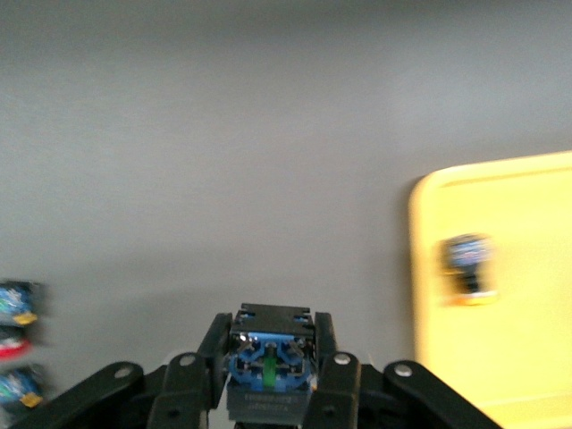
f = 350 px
Prompt: distance from camera to point (x=176, y=107)?
Response: 14 inches

Prompt: distance from camera to point (x=550, y=368)?
Response: 17 inches

Prompt: distance from camera to point (x=94, y=372)?
Response: 16 inches

Prompt: distance from camera to point (x=121, y=103)?
Response: 14 inches

Prompt: distance from camera to point (x=71, y=399)?
Response: 4 inches

